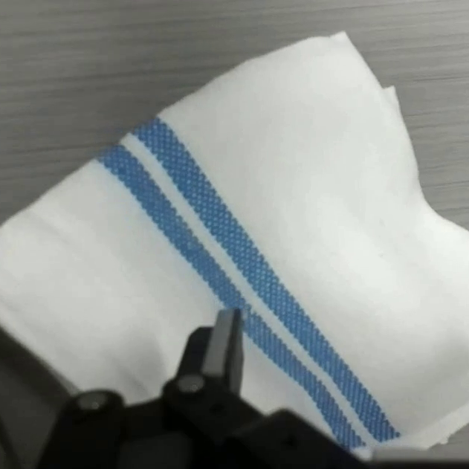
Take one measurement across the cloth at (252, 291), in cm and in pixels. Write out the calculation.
Actual size ~ 14.2 cm
Edge pixels: (125, 136), (378, 445)
Apparent size = sqrt((378 - 125)**2 + (445 - 136)**2) = 399 px
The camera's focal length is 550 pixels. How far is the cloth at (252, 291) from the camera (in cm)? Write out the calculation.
Distance from the camera = focal length * actual size / apparent size = 550 * 14.2 / 399 = 19.6 cm
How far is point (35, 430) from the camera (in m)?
0.231
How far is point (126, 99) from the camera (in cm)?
20.3
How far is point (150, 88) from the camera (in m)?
0.203
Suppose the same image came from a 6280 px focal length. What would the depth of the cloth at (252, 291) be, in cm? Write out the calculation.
Distance from the camera = focal length * actual size / apparent size = 6280 * 14.2 / 399 = 223.5 cm
